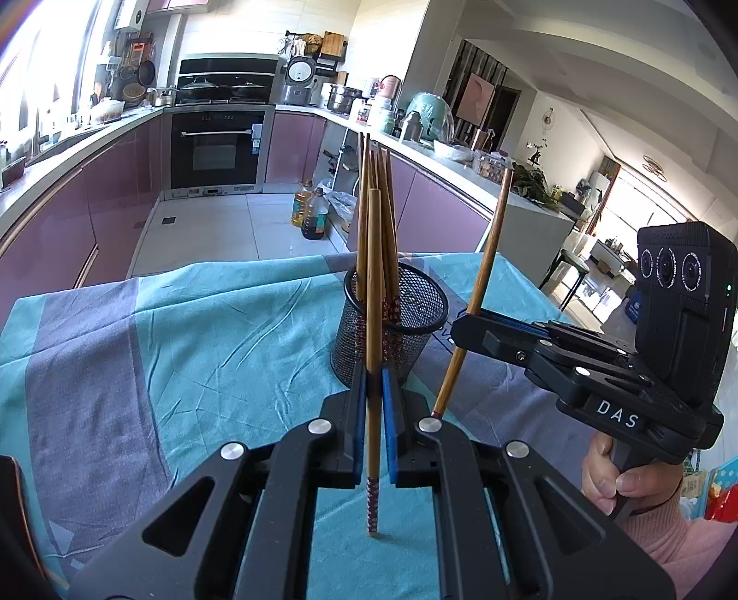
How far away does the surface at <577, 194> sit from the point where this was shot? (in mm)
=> 4411mm
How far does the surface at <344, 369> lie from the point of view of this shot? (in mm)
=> 246mm
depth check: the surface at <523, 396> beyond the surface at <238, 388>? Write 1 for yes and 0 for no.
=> 1
